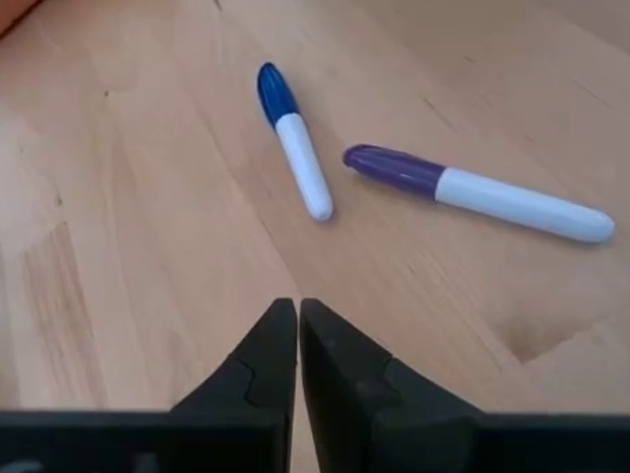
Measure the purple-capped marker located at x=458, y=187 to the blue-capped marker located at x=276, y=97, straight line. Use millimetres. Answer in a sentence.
In the real scene, the purple-capped marker located at x=458, y=187 and the blue-capped marker located at x=276, y=97 are separated by 92 mm, point to point.
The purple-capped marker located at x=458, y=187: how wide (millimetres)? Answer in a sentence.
Edge to edge, the purple-capped marker located at x=458, y=187 spans 11 mm.
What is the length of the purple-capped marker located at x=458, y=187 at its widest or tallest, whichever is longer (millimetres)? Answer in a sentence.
Lengthwise, the purple-capped marker located at x=458, y=187 comes in at around 89 mm.
